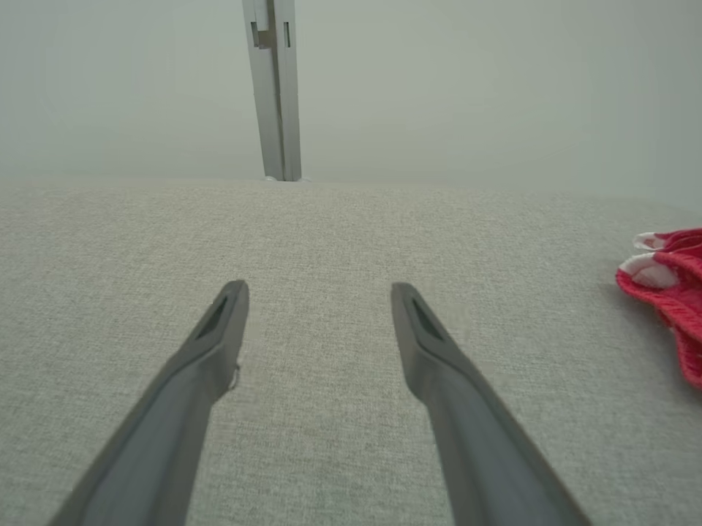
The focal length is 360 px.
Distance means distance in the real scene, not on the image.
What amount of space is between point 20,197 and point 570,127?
2.632 ft

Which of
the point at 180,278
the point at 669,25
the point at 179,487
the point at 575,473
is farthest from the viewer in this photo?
the point at 669,25

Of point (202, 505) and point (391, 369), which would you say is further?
point (391, 369)

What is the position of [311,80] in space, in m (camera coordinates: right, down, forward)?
(-0.068, -0.308, 0.601)

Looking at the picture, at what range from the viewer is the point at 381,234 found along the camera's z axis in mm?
309

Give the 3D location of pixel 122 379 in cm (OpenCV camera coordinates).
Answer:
(-12.4, 6.4, 18.2)

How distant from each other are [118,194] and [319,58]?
397 mm

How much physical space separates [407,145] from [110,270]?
0.544m

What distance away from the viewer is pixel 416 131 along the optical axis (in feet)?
2.133

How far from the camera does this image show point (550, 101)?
62.0 centimetres

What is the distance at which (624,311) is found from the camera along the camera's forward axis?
0.250m

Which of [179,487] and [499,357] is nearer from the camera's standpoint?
[179,487]

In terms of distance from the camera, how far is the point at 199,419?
70 millimetres

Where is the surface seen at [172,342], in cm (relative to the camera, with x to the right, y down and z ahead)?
(-10.5, 4.7, 20.2)

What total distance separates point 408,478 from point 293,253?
169 millimetres

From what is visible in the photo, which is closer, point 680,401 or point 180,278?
point 680,401

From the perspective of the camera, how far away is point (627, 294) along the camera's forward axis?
0.862 ft

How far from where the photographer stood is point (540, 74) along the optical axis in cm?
59.7

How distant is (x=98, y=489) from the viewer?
0.050m

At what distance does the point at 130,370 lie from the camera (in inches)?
7.33

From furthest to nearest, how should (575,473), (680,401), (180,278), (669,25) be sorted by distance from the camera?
1. (669,25)
2. (180,278)
3. (680,401)
4. (575,473)

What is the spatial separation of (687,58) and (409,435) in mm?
749

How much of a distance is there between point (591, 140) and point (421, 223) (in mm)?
509
